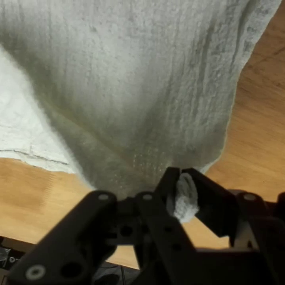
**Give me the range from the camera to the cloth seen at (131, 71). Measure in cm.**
It's about 17.2 centimetres away.

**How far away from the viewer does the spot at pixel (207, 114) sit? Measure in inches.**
Roughly 7.2 inches from the viewpoint.

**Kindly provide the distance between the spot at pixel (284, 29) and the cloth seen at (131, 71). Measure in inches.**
~3.4 inches

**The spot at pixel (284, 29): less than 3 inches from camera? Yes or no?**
no

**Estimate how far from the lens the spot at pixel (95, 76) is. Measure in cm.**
Its depth is about 17.3 centimetres.

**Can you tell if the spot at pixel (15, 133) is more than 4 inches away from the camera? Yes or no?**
yes

